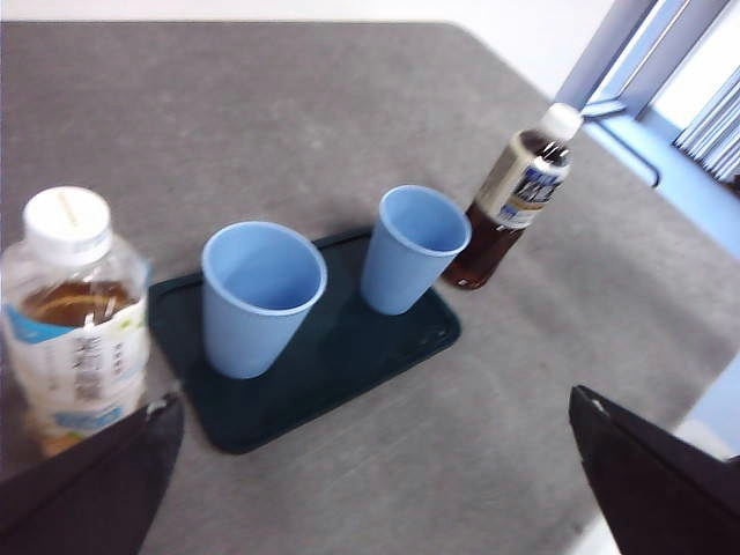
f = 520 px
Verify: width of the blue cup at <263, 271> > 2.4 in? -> yes
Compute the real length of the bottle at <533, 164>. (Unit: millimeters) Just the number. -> 212
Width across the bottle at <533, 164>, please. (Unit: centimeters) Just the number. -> 5.9
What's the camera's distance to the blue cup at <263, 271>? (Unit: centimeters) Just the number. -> 40.8
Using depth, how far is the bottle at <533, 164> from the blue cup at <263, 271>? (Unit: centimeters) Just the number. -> 24.7
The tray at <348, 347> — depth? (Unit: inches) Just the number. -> 18.6
